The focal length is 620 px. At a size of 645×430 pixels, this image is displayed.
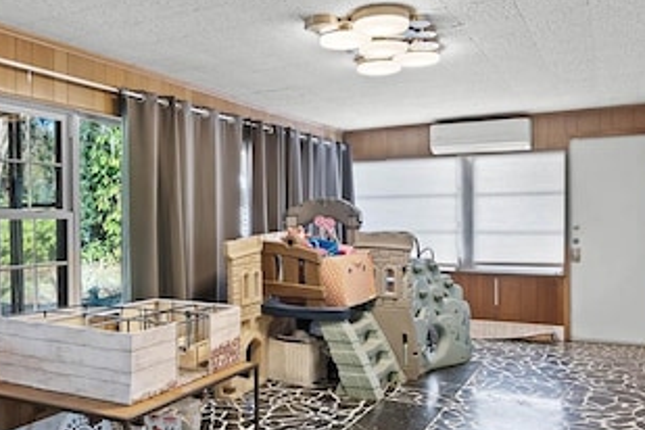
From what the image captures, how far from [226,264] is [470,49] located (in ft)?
7.56

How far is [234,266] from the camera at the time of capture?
4467 mm

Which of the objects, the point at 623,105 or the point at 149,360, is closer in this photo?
the point at 149,360

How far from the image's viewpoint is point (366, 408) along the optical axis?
4234mm

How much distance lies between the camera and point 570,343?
621 centimetres

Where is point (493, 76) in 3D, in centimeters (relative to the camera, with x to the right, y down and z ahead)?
(125, -103, 479)

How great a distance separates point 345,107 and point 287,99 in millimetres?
727

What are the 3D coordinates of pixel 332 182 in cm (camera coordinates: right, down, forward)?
(9, -35, 695)

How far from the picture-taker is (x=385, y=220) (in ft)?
24.6

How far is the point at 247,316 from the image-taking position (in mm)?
4612

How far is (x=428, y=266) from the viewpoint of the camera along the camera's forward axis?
5514 millimetres

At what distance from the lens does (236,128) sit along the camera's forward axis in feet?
17.3

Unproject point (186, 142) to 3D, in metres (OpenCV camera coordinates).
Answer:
(-1.02, -0.53, 4.55)

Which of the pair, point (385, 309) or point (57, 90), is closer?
point (57, 90)

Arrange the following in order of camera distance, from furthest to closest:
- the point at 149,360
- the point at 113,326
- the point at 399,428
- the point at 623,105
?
the point at 623,105, the point at 399,428, the point at 113,326, the point at 149,360

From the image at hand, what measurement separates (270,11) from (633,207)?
4532 mm

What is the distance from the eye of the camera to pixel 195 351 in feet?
10.6

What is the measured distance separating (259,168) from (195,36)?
2210 mm

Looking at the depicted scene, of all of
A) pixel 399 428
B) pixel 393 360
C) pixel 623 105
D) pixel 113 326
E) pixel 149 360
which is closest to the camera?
pixel 149 360

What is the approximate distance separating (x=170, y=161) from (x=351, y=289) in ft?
5.28

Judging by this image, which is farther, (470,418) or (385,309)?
(385,309)

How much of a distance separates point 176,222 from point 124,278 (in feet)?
1.77

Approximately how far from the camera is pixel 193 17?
3.18 meters
